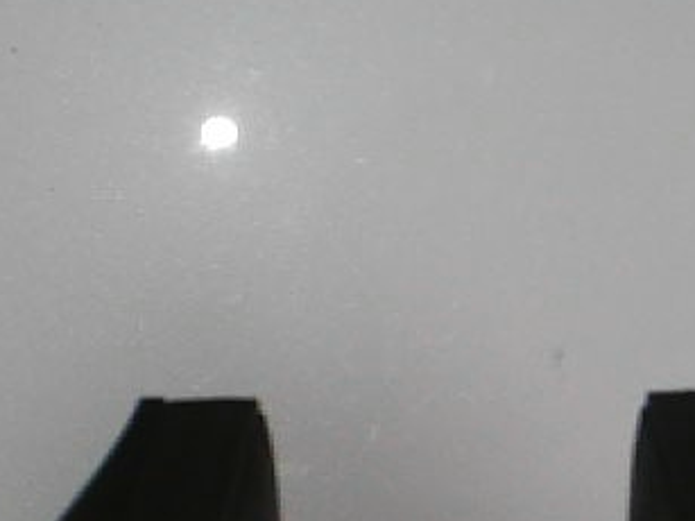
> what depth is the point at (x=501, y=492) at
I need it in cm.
approx. 32.4cm
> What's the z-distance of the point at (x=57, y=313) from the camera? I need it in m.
approx. 0.351m
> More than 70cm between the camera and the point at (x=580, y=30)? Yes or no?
no
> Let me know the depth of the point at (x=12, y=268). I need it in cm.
approx. 35.8cm
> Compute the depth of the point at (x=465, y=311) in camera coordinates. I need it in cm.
approx. 34.9cm
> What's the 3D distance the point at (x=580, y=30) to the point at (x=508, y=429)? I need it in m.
approx. 0.153m
